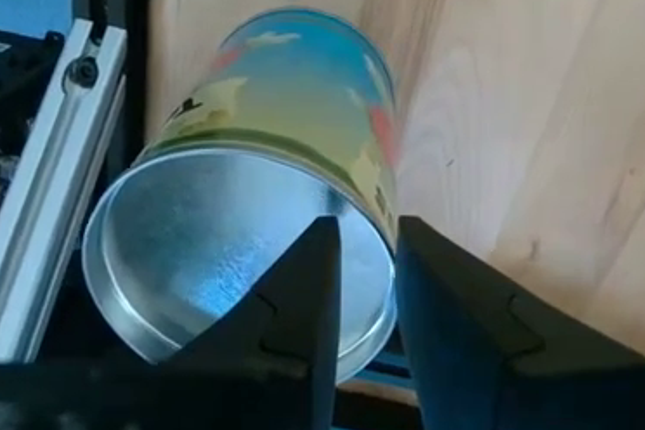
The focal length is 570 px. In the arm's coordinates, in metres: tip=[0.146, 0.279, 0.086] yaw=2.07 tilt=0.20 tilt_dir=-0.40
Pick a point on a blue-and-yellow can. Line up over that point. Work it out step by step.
Blue-and-yellow can: pixel (273, 132)
Where the gripper would land: (381, 231)
Gap right in the picture ≈ -0.022 m
Gap up in the picture ≈ 0.018 m
Picture right, in the arm's axes = (cos(yaw), sin(yaw)) = (cos(2.07), sin(2.07)) = (-0.479, 0.878)
Picture up, in the arm's axes = (-sin(yaw), cos(yaw)) = (-0.878, -0.479)
Move = gap right * picture right + gap up * picture up = -0.022 * (-0.479, 0.878) + 0.018 * (-0.878, -0.479) = (-0.005, -0.028) m
Goal = tip + move = (0.146, 0.279) + (-0.005, -0.028) = (0.141, 0.251) m
Distance to move = sqrt((-0.005)^2 + (-0.028)^2) = 0.028 m
Lined up before the move (within 0.02 m)? 0.028 >= 0.02, so no
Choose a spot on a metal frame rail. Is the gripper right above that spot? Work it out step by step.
Metal frame rail: pixel (30, 234)
Where the gripper would land: (381, 231)
Gap right in the picture ≈ -0.113 m
Gap up in the picture ≈ -0.043 m
Picture right, in the arm's axes = (cos(yaw), sin(yaw)) = (cos(2.07), sin(2.07)) = (-0.479, 0.878)
Picture up, in the arm's axes = (-sin(yaw), cos(yaw)) = (-0.878, -0.479)
Move = gap right * picture right + gap up * picture up = -0.113 * (-0.479, 0.878) + (-0.043) * (-0.878, -0.479) = (0.092, -0.079) m
Goal = tip + move = (0.146, 0.279) + (0.092, -0.079) = (0.238, 0.200) m
Distance to move = sqrt(0.092^2 + (-0.079)^2) = 0.121 m
Lined up (within 0.02 m)? 0.121 >= 0.02, so no
